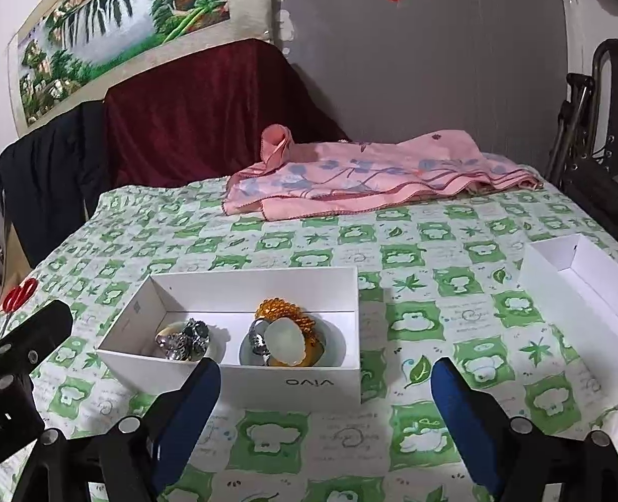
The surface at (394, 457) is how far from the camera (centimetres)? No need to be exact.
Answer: It's roughly 14 centimetres from the lens.
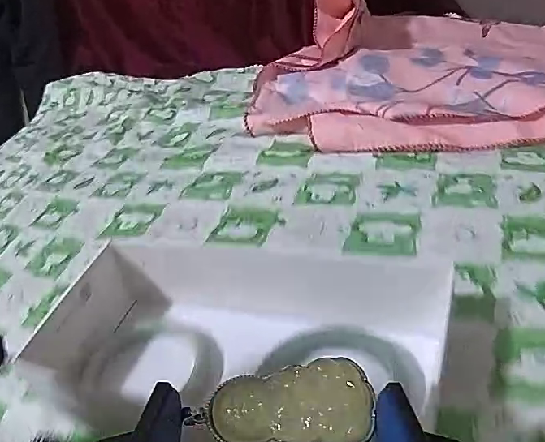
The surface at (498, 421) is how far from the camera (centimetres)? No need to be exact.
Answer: It's roughly 18 centimetres from the lens.
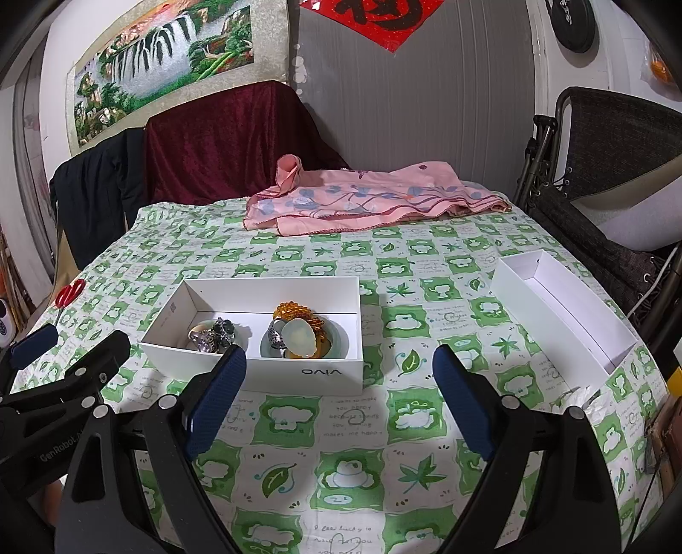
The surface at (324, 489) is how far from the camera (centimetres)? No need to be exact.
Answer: It's roughly 12 centimetres from the lens.
